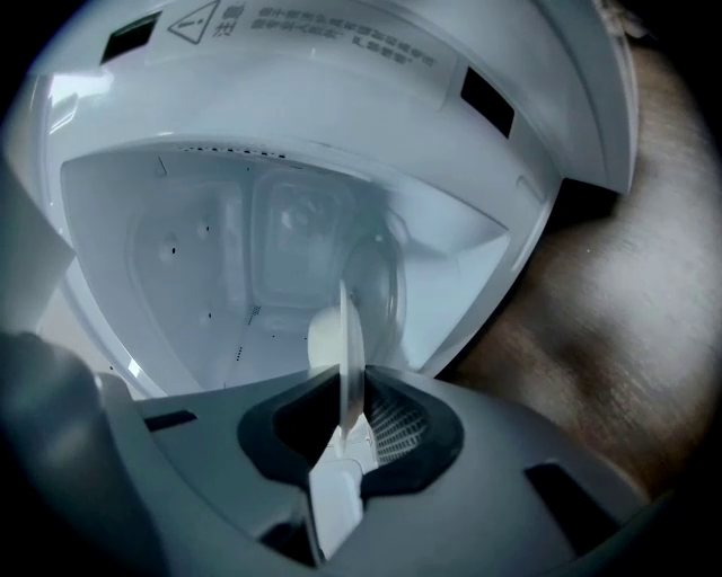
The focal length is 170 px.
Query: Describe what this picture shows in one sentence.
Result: A gripper holds a thin, pale object in front of the open white interior of an appliance that has a label in Chinese, with a brown surface to the right.
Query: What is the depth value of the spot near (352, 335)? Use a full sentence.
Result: The range from the camera to the spot near (352, 335) is 10.5 cm.
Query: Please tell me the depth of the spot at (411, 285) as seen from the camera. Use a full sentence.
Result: The distance from the camera to the spot at (411, 285) is 12.5 cm.
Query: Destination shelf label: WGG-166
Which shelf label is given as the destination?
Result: The destination shelf label is WGG-166.
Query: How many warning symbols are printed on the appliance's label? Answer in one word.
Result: One
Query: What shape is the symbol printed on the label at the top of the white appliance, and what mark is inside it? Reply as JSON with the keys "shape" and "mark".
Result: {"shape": "triangle", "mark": "exclamation mark"}
